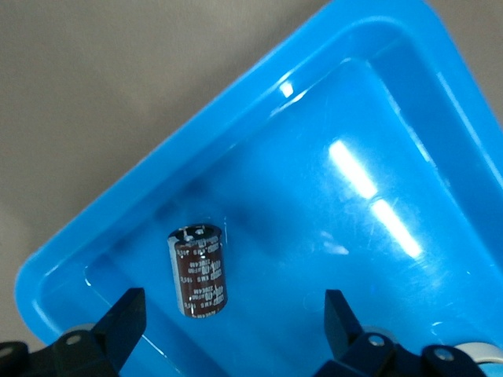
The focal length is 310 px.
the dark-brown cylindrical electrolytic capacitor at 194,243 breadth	3 centimetres
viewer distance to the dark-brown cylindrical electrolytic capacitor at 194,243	16 centimetres
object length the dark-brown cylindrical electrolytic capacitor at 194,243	5 centimetres
